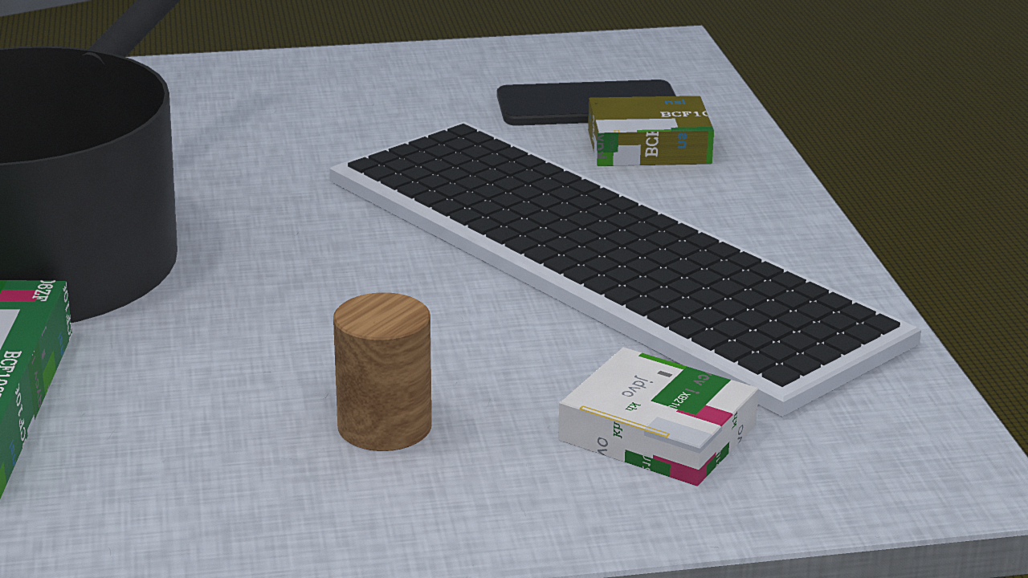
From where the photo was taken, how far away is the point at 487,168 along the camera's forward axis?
1403mm

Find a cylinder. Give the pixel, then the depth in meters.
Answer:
[383,371], 1.073 meters

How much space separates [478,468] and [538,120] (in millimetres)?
488

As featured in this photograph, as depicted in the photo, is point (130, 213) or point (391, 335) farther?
point (130, 213)

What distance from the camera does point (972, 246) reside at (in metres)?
2.803

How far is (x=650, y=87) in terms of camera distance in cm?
156.3

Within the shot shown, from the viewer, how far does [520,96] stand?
1.544 metres

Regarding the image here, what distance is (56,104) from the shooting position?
1.354 metres

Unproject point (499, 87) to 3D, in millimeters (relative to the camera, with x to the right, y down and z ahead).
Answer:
(-11, -163, 1562)

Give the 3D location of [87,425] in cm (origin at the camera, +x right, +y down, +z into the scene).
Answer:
(-24.6, 7.9, 112.0)

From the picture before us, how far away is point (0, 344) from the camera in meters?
1.125

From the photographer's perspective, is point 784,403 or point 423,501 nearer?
point 423,501

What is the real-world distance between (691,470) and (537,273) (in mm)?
241

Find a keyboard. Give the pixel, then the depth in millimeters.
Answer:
(630, 265), 1268 millimeters

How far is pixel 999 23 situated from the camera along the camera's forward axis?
11.895 feet

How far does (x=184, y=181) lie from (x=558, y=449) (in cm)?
44.5

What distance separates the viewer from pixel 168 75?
5.246ft

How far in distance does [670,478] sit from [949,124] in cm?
224.5

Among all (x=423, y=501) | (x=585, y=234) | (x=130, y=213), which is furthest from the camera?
(x=585, y=234)
